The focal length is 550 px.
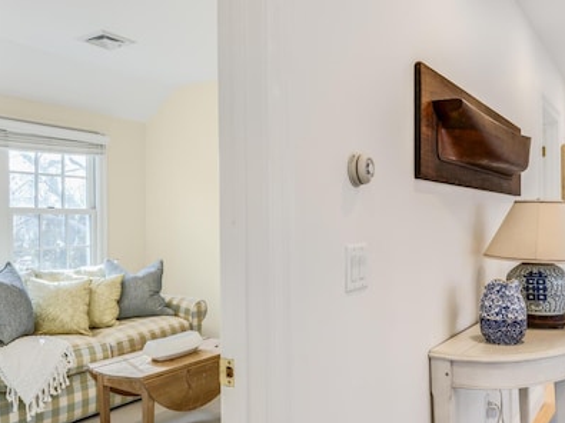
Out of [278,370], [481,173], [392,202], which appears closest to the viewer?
[278,370]

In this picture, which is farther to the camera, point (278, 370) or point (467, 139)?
point (467, 139)

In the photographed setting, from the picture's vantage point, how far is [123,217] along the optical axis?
4.92 m

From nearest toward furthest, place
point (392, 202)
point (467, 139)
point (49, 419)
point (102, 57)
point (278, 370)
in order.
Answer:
point (278, 370)
point (392, 202)
point (467, 139)
point (49, 419)
point (102, 57)

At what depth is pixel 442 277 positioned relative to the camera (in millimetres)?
1985

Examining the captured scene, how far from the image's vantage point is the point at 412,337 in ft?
5.60

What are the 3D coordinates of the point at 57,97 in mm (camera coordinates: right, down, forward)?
(-1754, -884, 4328)

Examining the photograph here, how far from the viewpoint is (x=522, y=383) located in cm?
183

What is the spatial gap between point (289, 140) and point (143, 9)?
94.5 inches

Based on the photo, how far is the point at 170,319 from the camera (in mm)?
4115

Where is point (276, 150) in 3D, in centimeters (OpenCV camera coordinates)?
(-1, -12, 108)

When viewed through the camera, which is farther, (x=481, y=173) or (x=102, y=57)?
(x=102, y=57)

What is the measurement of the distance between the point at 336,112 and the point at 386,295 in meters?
0.54

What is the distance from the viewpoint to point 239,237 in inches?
42.8

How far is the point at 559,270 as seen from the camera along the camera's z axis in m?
2.32

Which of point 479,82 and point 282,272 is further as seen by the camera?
point 479,82

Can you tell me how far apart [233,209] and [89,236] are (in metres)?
3.92

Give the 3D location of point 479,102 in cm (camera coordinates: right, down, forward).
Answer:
(79, -43, 225)

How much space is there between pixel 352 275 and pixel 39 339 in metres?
2.58

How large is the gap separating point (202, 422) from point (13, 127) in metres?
2.51

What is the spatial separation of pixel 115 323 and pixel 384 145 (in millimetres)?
2988

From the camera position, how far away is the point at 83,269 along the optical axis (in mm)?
4297

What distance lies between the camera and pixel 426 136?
176 centimetres
